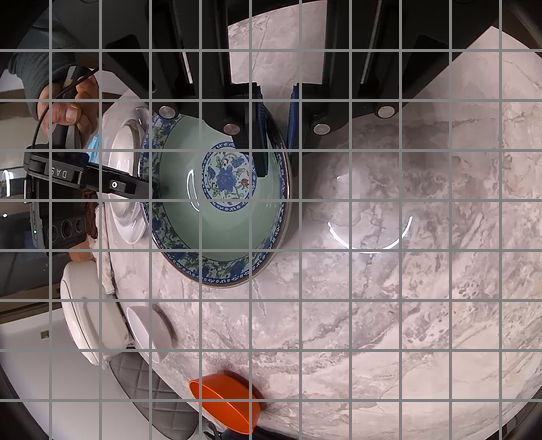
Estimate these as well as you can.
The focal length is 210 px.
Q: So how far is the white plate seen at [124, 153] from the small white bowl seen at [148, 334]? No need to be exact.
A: 280 millimetres
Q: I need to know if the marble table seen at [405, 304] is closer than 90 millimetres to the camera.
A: No
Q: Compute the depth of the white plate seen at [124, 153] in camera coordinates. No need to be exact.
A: 248 millimetres
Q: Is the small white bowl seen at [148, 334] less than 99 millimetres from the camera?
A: No
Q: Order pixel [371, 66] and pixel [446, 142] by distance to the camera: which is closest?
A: Pixel [371, 66]
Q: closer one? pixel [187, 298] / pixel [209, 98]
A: Pixel [209, 98]
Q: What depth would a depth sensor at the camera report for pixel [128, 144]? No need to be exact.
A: 232 millimetres
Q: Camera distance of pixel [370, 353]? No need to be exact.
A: 134 millimetres
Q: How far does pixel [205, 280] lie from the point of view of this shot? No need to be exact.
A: 149 millimetres
